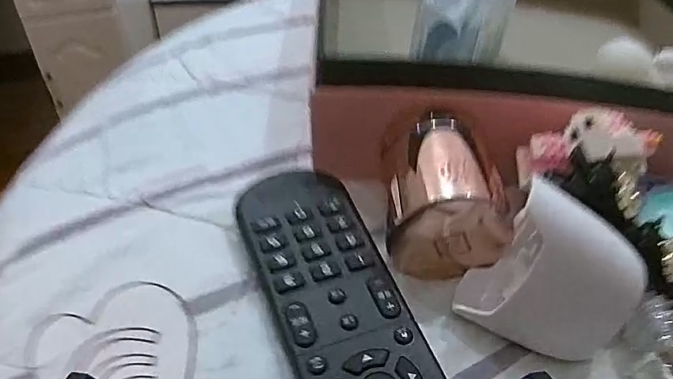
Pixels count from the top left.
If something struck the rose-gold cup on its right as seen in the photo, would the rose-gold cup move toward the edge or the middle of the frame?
The middle
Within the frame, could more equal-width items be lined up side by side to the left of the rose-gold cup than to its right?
Yes
